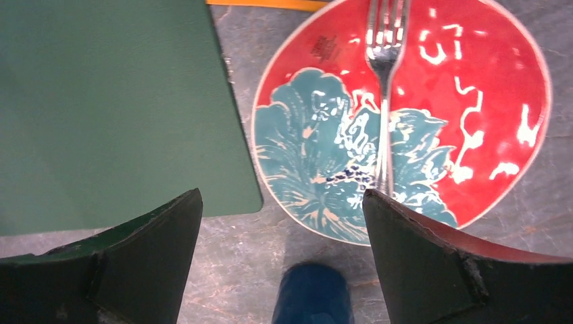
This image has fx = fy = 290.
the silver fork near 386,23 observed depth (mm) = 194
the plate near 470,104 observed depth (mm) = 219
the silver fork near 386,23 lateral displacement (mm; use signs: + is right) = 69
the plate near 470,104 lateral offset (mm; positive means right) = 142
